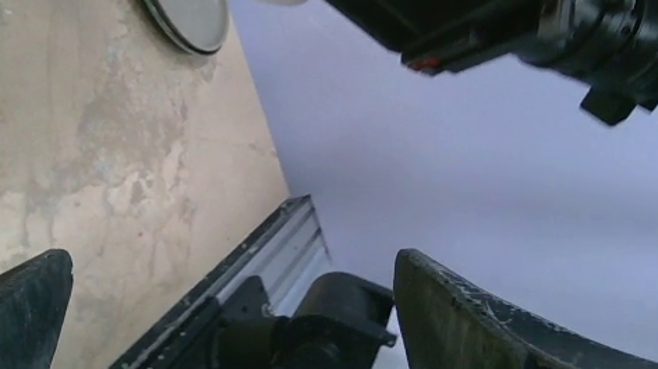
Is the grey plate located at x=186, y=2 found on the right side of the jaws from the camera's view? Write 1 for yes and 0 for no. 0
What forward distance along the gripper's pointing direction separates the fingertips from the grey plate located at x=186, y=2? 0.397m.
